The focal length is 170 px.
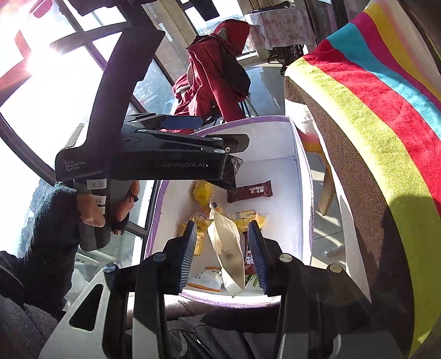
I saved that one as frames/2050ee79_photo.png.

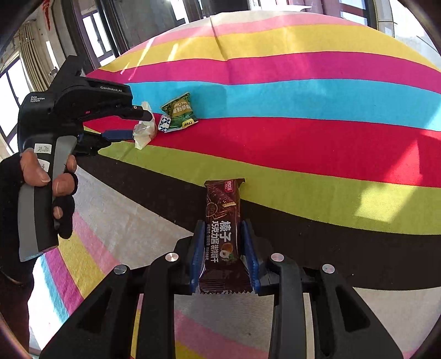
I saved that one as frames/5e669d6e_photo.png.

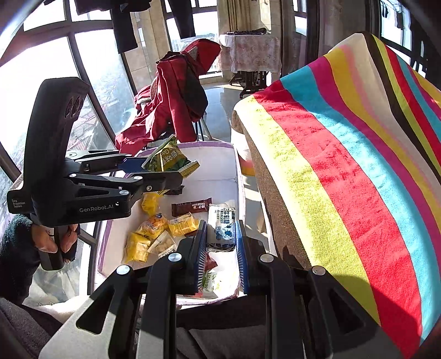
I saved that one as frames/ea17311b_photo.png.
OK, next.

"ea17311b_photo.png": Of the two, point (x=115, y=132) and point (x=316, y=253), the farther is point (x=115, y=132).
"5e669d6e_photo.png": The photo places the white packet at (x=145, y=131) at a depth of 22.6 centimeters.
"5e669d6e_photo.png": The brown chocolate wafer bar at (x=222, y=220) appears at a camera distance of 12.1 centimeters.
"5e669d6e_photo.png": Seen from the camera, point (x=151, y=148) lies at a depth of 23.1 centimeters.
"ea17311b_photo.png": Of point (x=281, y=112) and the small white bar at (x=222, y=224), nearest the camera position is the small white bar at (x=222, y=224).
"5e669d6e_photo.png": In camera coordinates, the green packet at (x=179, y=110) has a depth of 23.7 centimeters.
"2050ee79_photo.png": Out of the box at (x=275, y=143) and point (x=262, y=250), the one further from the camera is the box at (x=275, y=143).
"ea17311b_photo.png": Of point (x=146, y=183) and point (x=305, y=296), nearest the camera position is point (x=305, y=296).
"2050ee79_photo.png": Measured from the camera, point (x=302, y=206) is 29.4 centimeters away.
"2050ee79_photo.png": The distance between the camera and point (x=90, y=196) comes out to 9.8 centimeters.
